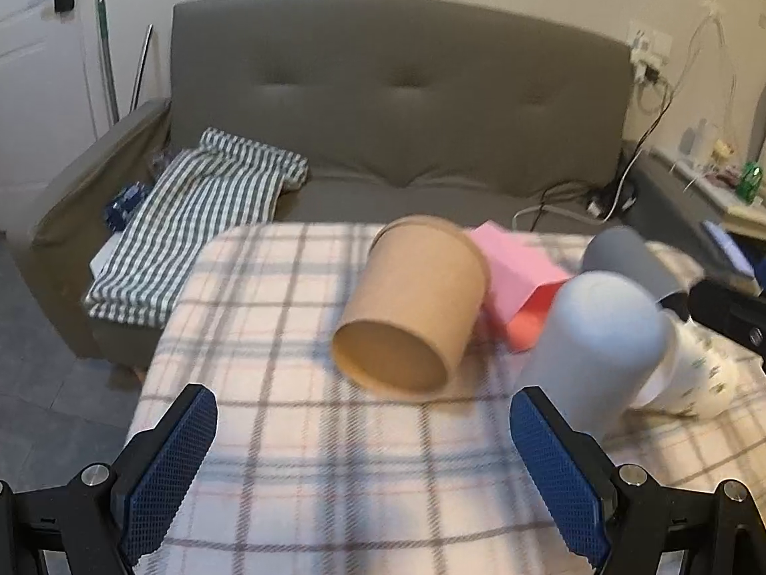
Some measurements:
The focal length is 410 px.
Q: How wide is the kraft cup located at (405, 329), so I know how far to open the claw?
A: The kraft cup located at (405, 329) is roughly 7.2 centimetres across.
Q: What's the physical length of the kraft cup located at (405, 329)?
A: The length of the kraft cup located at (405, 329) is about 11.6 centimetres.
